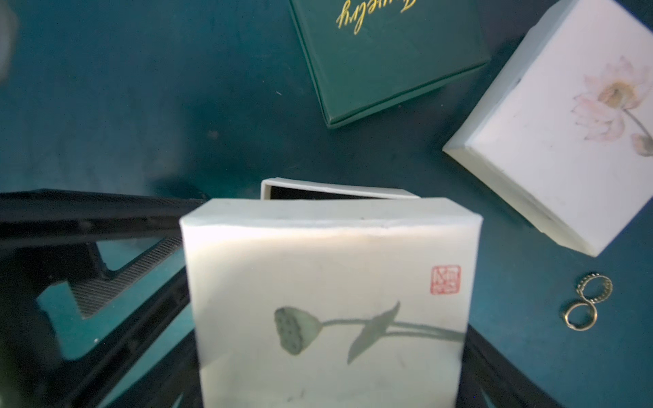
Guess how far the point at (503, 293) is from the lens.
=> 6.2 inches
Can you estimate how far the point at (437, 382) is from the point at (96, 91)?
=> 9.6 inches
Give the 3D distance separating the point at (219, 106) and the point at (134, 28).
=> 2.8 inches
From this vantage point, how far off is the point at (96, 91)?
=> 6.1 inches
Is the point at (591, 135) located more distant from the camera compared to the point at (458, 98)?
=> Nope
